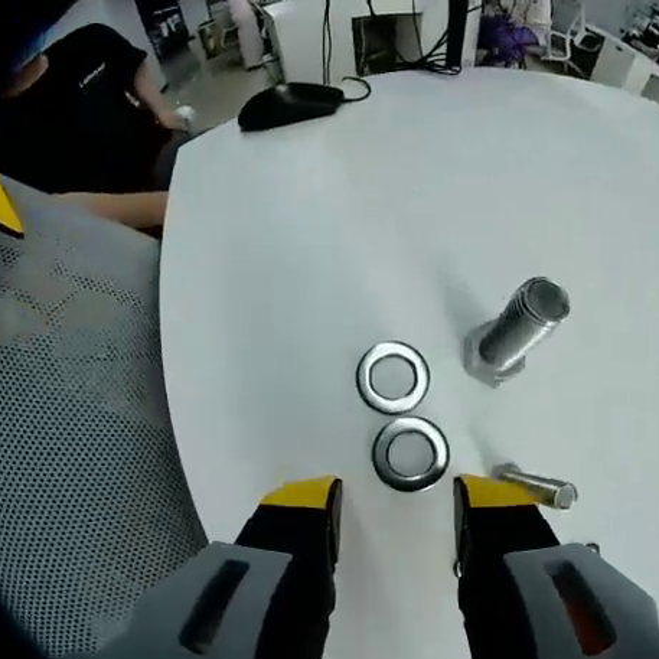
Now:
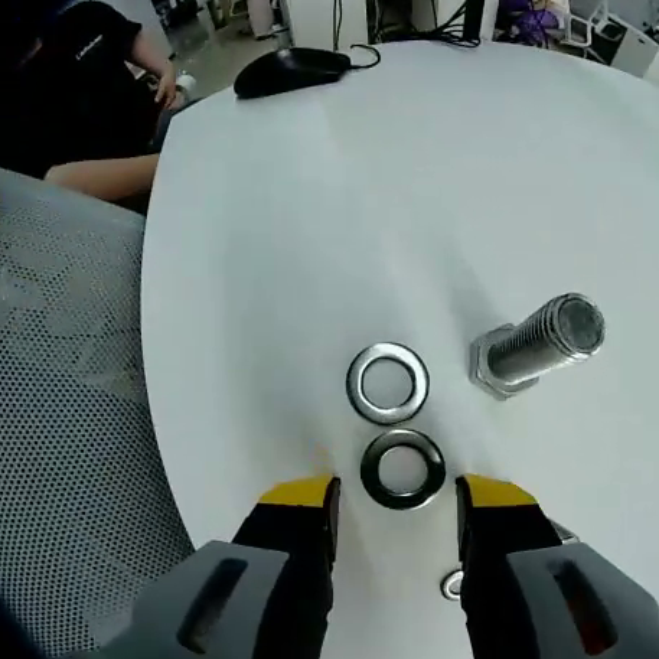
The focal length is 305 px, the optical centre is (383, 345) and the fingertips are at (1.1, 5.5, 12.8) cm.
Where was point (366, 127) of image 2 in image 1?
[362, 155]
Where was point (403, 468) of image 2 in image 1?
[411, 452]
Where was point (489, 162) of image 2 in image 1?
[473, 179]
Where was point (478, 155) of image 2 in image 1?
[462, 173]
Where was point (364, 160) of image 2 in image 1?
[361, 185]
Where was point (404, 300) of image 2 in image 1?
[403, 305]
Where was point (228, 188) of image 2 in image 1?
[239, 213]
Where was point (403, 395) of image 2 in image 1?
[407, 387]
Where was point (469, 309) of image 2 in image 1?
[460, 308]
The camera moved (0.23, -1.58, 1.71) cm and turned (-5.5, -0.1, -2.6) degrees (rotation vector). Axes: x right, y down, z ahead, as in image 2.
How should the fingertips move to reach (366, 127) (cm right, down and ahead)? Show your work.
Same point in image 1: (362, 155)
Lens distortion: too large to triangulate
Depth ≈ 17.9 cm
Right of the camera ≈ -1.2 cm
Down from the camera ≈ -15.8 cm
Offset = (right, down, depth) - fingertips = (-1.2, -15.8, 17.9) - (1.1, 5.5, 12.8) = (-2.3, -21.3, 5.1) cm
Would closing now pinch that exact spot? no
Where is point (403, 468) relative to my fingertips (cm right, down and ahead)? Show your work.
Same point in image 1: (411, 452)
Lens distortion: small
Corrected for the turn = (411, 452) rotated by (5.5, 0.1, 2.6) degrees = (407, 421)
Parallax in y = 421 - 468 = -47 px
Pixels from centre = 421 - 345 = 76 px
Depth = (focal length * move down - pixels from centre * move ahead) / parallax = (305 * (-1.58) - 76 * 1.71) / (-47) = (-481.9 - 129.96) / (-47) = -611.86 / (-47) = 13.0 cm
Right of the camera ≈ 0.9 cm
Down from the camera ≈ 5.6 cm
Offset = (right, down, depth) - fingertips = (0.9, 5.6, 13.0) - (1.1, 5.5, 12.8) = (-0.2, 0.1, 0.2) cm
Would closing now pinch that exact spot? yes
